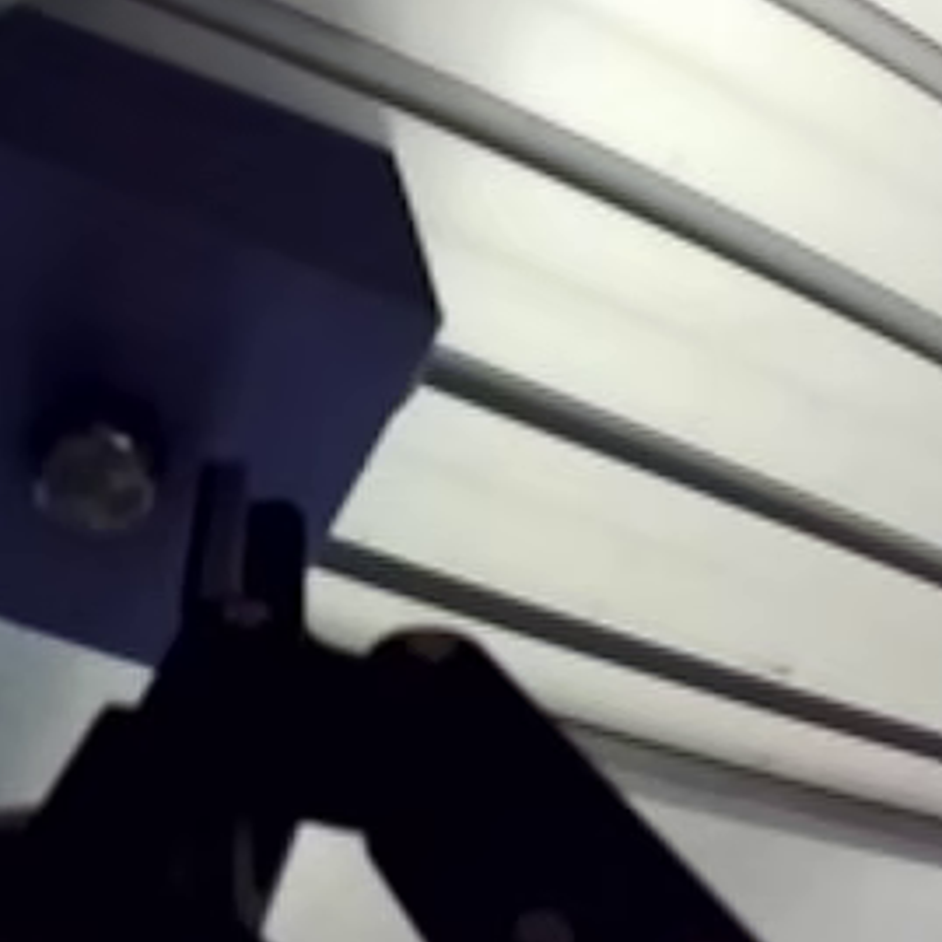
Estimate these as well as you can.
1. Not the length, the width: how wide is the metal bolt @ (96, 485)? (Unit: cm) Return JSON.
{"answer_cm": 1.7}
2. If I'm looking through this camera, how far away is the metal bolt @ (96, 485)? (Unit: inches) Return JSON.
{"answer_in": 7.3}
